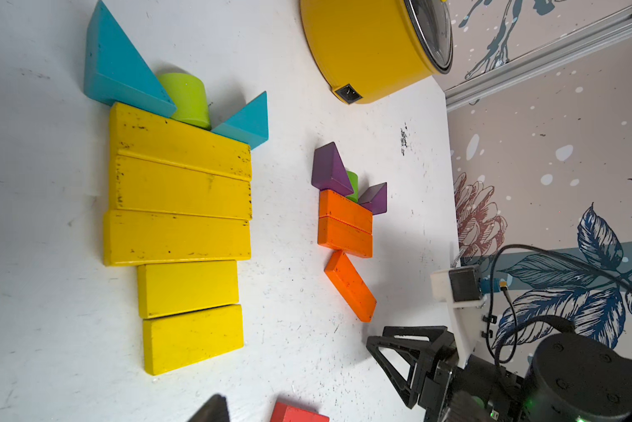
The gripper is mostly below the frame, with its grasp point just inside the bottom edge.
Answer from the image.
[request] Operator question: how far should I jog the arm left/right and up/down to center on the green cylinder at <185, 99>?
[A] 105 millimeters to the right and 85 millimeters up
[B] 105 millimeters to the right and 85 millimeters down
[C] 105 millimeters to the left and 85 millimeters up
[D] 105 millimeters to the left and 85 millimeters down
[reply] C
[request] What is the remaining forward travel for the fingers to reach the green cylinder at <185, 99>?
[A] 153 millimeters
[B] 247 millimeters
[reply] A
